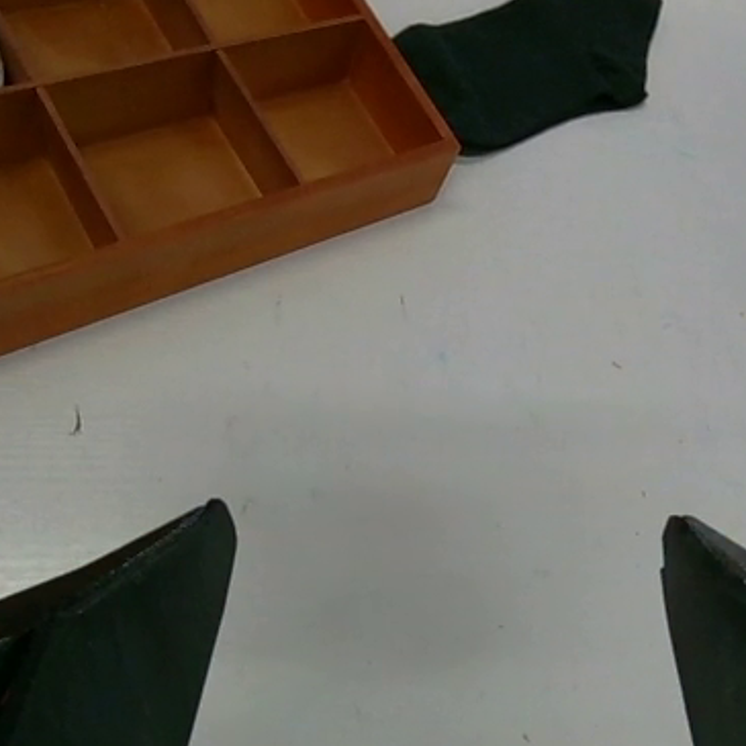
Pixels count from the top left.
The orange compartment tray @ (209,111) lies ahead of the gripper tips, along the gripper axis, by 30.7 cm.
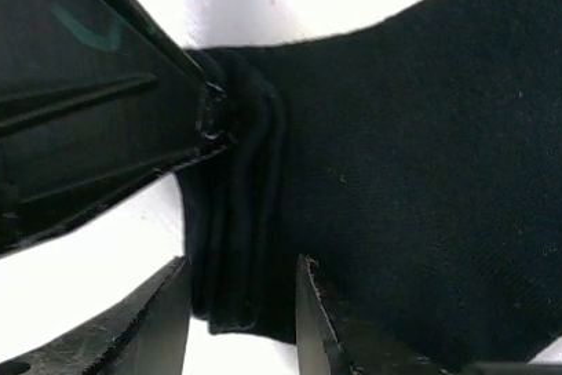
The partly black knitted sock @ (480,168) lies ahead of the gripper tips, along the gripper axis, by 1.3 cm.
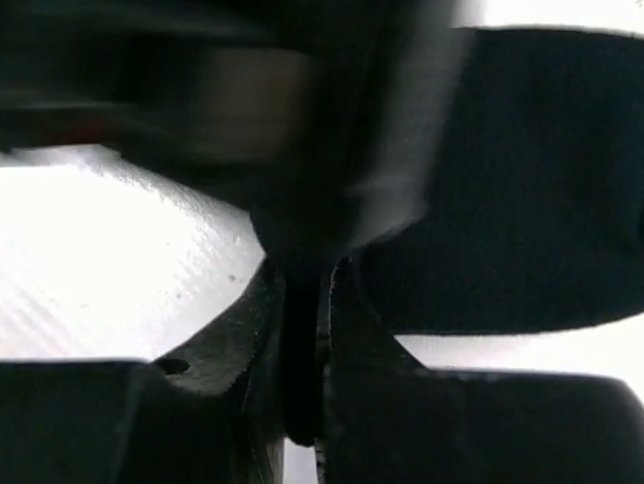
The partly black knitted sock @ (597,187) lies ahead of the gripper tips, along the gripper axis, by 2.1 cm.
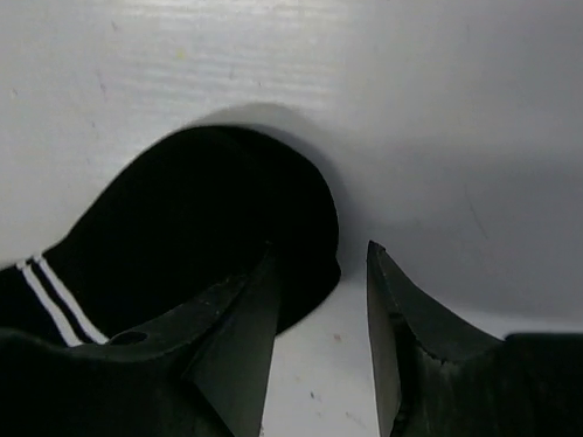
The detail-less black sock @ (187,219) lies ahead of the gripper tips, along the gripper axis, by 1.7 cm.
